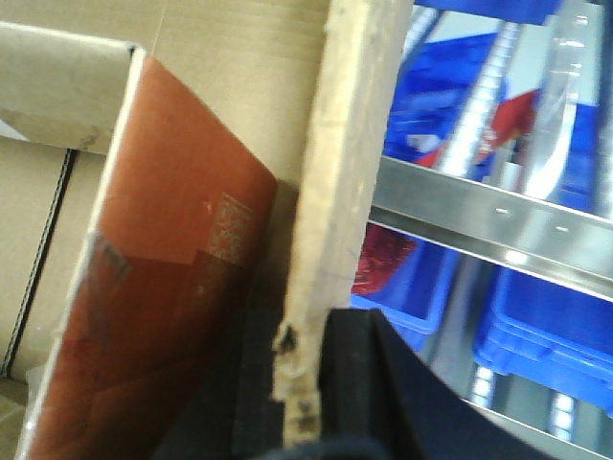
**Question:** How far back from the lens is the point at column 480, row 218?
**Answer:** 0.464 meters

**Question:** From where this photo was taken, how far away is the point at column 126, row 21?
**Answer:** 0.309 meters

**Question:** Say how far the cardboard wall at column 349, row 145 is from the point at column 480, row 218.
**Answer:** 0.410 meters

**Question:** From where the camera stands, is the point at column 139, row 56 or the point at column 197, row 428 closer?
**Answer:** the point at column 197, row 428

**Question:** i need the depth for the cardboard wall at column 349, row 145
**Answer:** 0.088 meters

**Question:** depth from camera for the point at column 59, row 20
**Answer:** 0.314 meters

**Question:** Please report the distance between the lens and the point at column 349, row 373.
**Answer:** 0.082 meters

